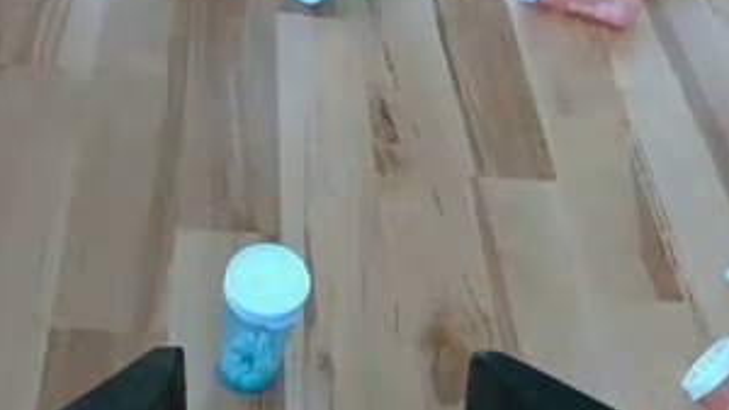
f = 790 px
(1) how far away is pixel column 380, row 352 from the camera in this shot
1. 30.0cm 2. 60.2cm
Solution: 1
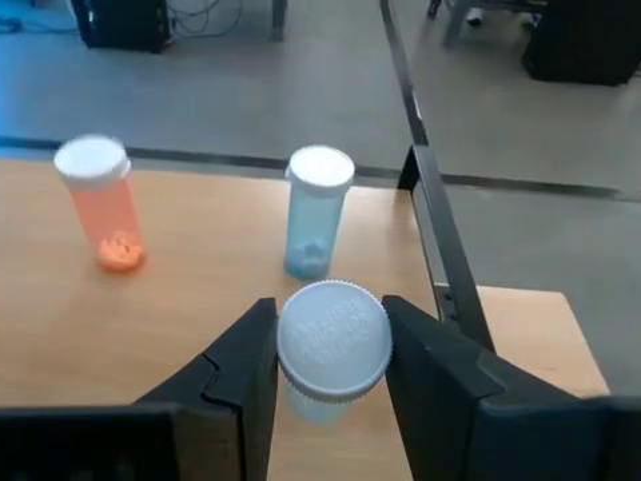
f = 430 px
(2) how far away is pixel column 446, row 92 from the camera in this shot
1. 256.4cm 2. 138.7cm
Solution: 1
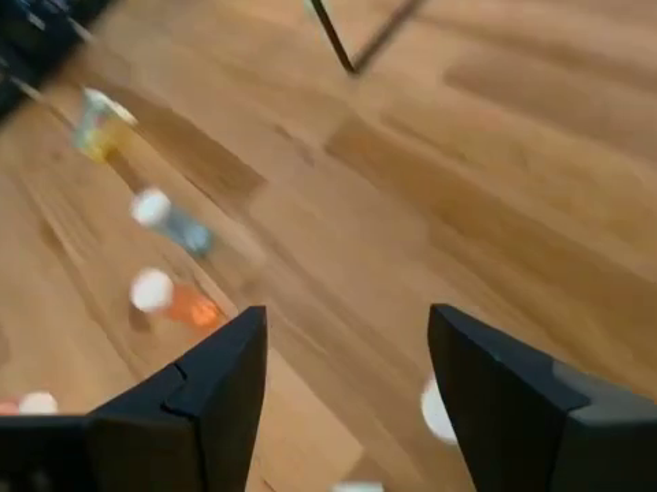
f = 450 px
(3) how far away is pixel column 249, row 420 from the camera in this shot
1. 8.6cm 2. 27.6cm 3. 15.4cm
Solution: 1
